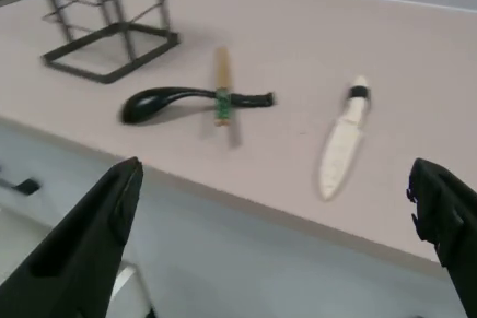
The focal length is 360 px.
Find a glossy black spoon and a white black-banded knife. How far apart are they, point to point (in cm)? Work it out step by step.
Glossy black spoon: pixel (152, 105), depth ≈ 36.3 cm
White black-banded knife: pixel (344, 151), depth ≈ 32.8 cm
Offset in the image plane ≈ 19.3 cm
Depth offset = 36.3 - 32.8 = 3.5 cm
Distance = sqrt(offset in the image plane^2 + depth offset^2) = sqrt(19.3^2 + 3.5^2) = 19.6 cm
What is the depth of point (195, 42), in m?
0.524
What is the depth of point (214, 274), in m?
0.432
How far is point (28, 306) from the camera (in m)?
0.066
